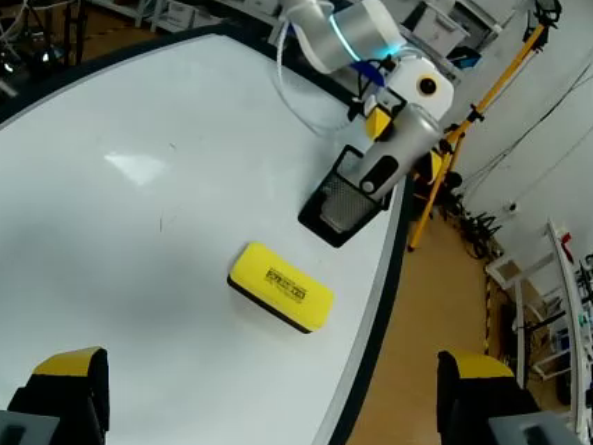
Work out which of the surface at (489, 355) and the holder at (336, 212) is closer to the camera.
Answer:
holder at (336, 212)
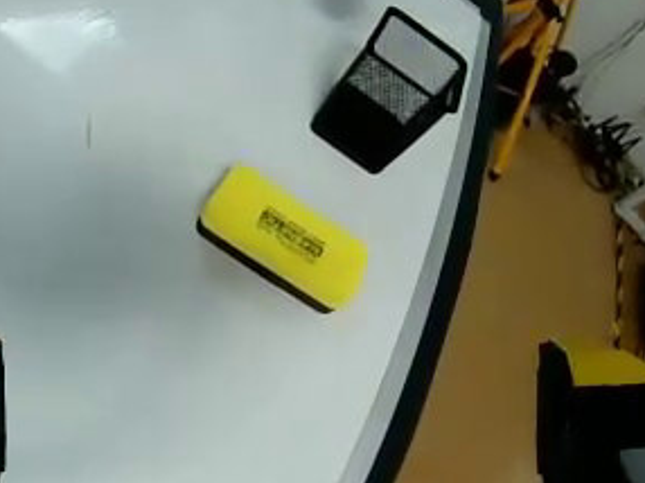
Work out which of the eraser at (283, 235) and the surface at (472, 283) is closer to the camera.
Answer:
eraser at (283, 235)
